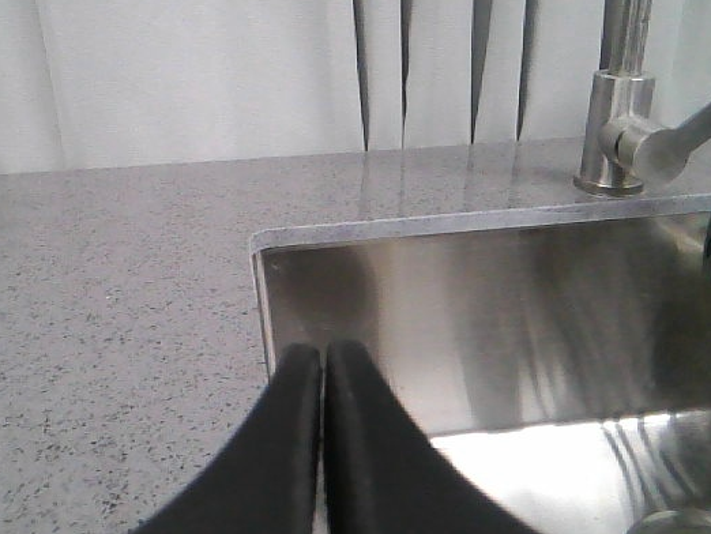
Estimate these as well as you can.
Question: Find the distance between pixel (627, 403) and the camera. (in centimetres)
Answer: 60.0 cm

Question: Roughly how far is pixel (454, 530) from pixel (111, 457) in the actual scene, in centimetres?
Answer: 23.8 cm

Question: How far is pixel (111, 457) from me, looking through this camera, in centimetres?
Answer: 27.2 cm

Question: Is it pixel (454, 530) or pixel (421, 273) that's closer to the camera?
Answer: Pixel (454, 530)

